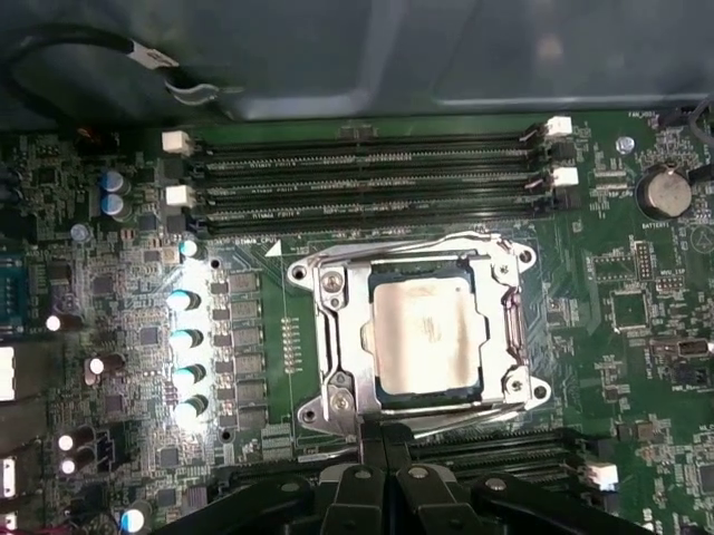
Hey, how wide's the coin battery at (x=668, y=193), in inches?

0.9 inches

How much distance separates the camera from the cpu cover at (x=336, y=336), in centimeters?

17.1 centimeters

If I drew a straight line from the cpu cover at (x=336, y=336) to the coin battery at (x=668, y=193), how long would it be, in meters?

0.154 meters

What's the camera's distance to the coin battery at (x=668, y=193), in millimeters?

188 millimeters

